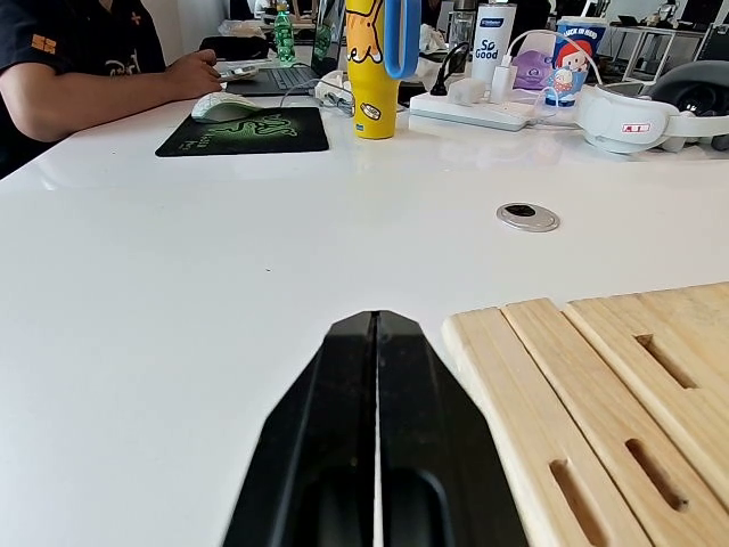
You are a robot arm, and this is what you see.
Input: i need the depth for the spot at pixel (427, 96)
Output: 672 mm.
Input: Camera-to-spot at pixel (14, 381) range?
Output: 187 mm.
Input: Is the spot at pixel (269, 337) at less than 420 mm from the camera? Reply YES or NO.
Output: YES.
Input: camera to the spot at pixel (188, 251) distance pls
Output: 291 mm.
